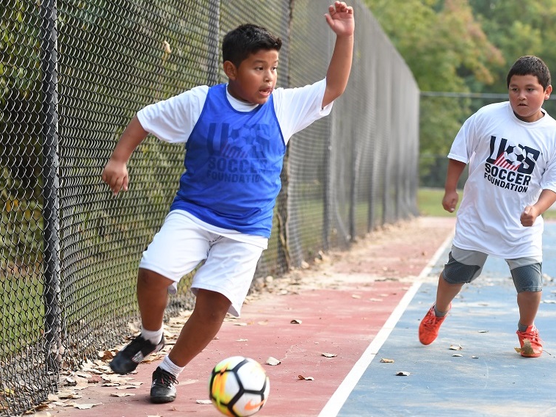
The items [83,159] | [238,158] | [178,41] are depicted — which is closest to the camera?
[238,158]

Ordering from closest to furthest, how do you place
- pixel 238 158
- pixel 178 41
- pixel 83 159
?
pixel 238 158 → pixel 83 159 → pixel 178 41

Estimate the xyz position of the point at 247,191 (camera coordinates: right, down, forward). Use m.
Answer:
(-0.16, -0.08, 9.57)

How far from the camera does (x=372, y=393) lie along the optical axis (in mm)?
10213

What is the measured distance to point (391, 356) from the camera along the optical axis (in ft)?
40.8

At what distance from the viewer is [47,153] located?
10446 millimetres

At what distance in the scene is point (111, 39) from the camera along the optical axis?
41.0ft

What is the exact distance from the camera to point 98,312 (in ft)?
41.9

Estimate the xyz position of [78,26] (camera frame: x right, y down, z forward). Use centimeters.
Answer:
(-121, -110, 1153)

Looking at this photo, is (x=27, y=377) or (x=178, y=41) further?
(x=178, y=41)

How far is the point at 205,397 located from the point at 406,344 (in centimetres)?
344

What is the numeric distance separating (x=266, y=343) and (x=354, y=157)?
60.9 feet

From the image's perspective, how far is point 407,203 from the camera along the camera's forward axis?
51.4 meters

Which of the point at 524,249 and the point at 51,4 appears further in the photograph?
the point at 524,249

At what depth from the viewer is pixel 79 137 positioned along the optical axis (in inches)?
459

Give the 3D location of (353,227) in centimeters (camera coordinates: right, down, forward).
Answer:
(127, 33, 3195)

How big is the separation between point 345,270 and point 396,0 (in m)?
56.0

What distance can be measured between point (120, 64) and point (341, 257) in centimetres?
1427

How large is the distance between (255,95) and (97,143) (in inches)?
126

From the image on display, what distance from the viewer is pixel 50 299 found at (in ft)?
34.7

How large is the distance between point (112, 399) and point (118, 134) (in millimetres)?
3983

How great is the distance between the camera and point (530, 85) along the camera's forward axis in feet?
40.3

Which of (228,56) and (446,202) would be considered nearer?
(228,56)
